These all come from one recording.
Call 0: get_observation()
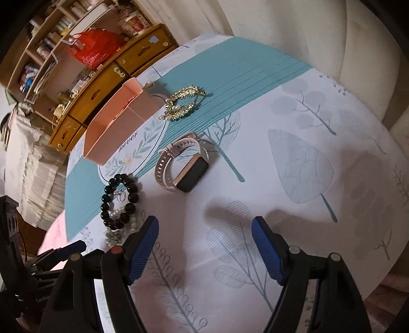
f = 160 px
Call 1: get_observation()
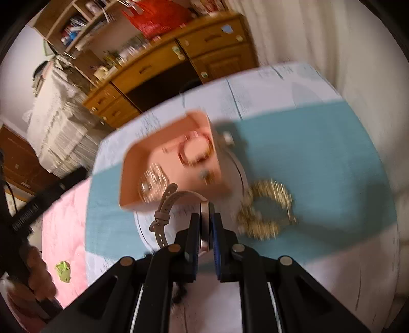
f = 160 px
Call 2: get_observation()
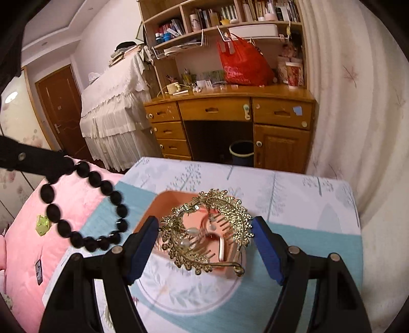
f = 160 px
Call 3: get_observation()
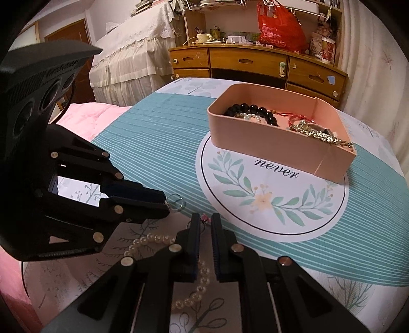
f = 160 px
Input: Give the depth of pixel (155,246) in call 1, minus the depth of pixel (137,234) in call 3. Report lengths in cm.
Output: 9.1 centimetres
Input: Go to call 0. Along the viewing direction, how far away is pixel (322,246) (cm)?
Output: 10.1 centimetres
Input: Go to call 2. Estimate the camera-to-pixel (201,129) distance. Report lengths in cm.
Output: 125.3 centimetres
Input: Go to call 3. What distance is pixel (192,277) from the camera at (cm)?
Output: 6.7 centimetres
